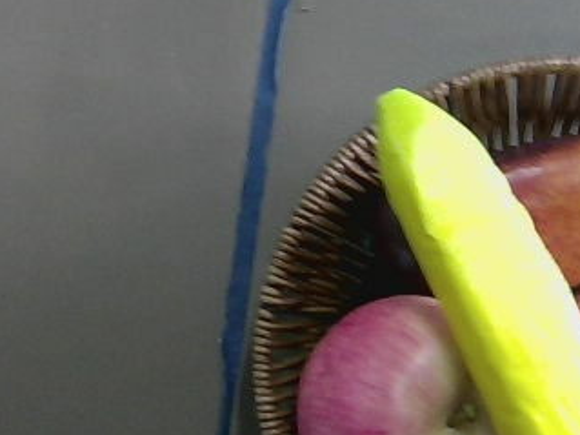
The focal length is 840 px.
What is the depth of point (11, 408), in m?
0.382
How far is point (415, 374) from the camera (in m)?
0.278
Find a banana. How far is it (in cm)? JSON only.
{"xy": [535, 363], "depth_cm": 25.3}
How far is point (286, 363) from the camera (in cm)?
33.1
